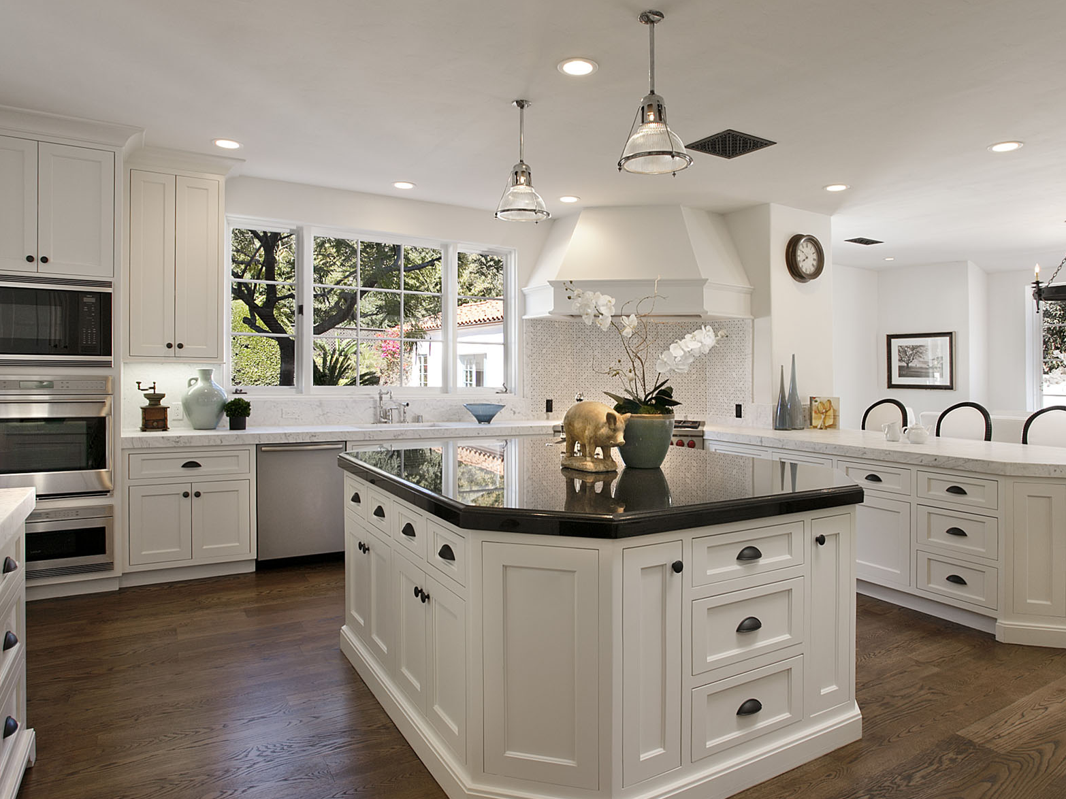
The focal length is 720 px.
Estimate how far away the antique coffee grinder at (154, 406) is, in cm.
441.4
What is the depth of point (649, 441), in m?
2.58
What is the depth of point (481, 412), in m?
5.53
